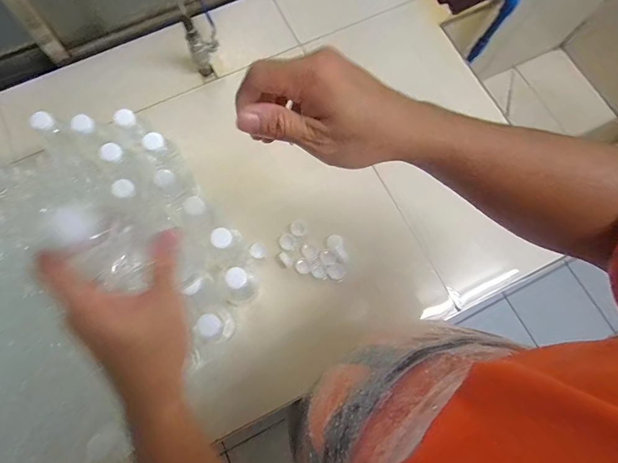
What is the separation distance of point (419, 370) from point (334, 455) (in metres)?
0.106

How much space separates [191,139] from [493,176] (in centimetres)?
54.0

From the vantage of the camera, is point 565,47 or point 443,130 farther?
point 565,47

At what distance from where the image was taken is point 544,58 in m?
1.415

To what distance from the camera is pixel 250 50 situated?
3.338 ft

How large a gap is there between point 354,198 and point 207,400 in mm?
442

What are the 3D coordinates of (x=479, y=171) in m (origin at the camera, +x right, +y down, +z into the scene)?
(0.129, -0.046, 0.285)

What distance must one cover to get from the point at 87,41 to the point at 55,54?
68 mm

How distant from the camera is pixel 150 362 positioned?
24.4cm

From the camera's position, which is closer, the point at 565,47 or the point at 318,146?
the point at 318,146

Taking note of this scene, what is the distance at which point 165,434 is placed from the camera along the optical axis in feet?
0.820

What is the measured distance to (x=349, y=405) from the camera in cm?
33.9

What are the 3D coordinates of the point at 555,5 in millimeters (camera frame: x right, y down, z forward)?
(795, -739, 1242)

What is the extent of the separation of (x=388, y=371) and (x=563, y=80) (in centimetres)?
158.6

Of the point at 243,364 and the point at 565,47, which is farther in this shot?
the point at 565,47

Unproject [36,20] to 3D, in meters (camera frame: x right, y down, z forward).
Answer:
(-0.492, -0.381, 0.586)

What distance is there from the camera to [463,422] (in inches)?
10.12

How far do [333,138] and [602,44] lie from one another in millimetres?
1521

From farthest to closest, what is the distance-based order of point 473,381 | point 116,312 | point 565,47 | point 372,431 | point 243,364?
point 565,47
point 243,364
point 372,431
point 473,381
point 116,312

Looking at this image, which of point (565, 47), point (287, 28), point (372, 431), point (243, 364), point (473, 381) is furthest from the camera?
point (565, 47)

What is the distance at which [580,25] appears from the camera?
1274mm

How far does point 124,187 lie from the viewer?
45.0 centimetres

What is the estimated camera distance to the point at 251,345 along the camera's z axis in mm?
629
